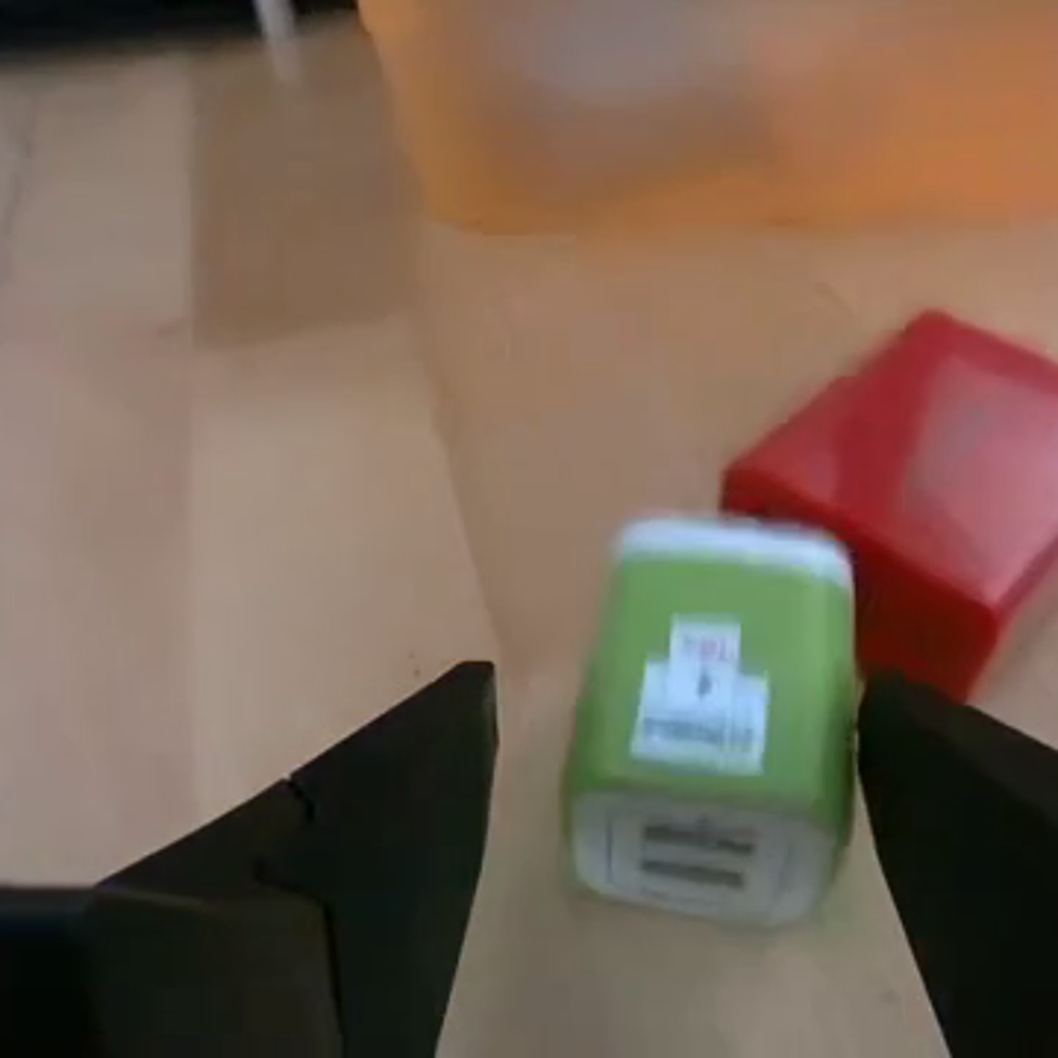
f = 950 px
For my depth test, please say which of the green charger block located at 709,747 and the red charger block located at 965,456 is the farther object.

It's the red charger block.

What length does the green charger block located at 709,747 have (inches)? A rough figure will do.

About 2 inches.

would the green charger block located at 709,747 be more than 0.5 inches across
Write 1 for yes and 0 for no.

1

